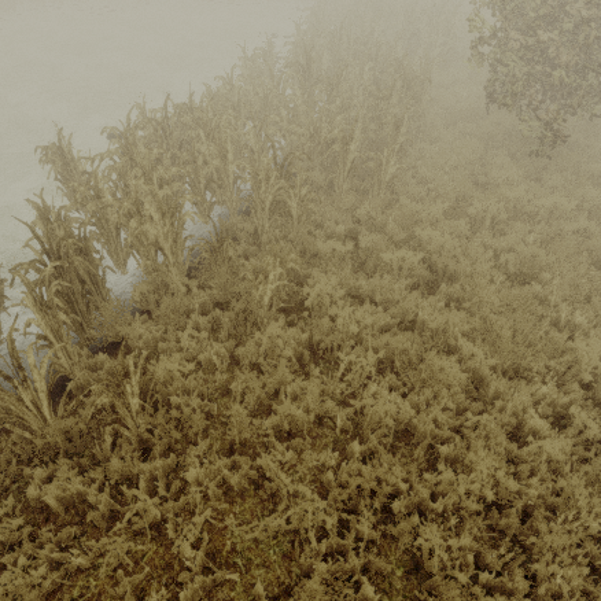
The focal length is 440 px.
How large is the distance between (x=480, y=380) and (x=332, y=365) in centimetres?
183

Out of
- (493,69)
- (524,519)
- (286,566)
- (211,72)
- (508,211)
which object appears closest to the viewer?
(286,566)

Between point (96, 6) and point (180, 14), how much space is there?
659 cm

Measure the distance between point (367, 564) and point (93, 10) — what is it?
33.0 m

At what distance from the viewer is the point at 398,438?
207 inches

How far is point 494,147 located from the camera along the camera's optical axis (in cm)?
1084

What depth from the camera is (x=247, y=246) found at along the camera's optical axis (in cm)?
754

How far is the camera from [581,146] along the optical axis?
434 inches

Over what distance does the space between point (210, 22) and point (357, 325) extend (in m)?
24.6

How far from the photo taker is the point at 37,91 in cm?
1535

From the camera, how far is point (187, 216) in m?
6.07

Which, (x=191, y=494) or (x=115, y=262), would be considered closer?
(x=191, y=494)

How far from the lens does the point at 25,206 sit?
942 centimetres

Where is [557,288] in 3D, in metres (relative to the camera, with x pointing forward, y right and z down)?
(6.95, 3.74, -0.19)

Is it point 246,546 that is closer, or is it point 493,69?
point 246,546

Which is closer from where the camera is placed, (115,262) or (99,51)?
(115,262)

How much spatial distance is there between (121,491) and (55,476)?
746 millimetres

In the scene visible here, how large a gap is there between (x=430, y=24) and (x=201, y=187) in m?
12.4

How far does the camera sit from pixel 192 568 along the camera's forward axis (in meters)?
3.76

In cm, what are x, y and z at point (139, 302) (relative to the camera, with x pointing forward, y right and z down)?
(642, -247, 3)

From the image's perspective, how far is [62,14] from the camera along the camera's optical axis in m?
25.0

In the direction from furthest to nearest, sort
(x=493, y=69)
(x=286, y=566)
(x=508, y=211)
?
(x=493, y=69), (x=508, y=211), (x=286, y=566)

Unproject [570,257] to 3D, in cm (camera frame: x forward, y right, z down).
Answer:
(753, 425, -71)
